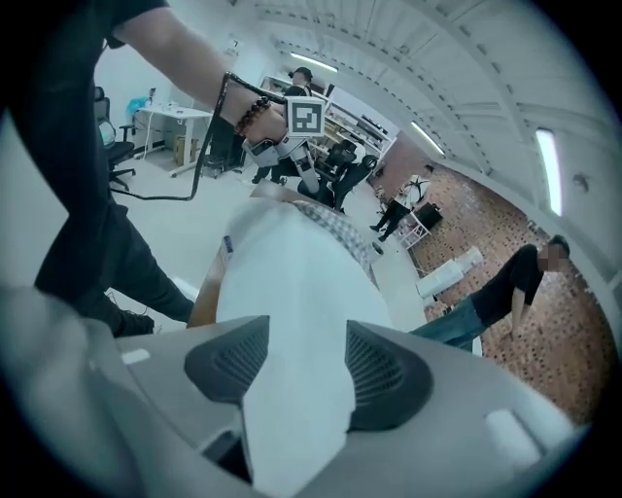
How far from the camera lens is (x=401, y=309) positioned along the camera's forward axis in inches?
72.61

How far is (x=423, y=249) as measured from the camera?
3.25 m

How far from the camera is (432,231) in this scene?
3188mm

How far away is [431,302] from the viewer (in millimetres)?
2166

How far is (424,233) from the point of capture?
11.035 feet

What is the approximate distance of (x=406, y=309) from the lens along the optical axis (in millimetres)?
1905

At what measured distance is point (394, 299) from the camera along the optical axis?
1.91m

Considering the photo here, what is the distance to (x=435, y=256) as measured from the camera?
9.296 ft
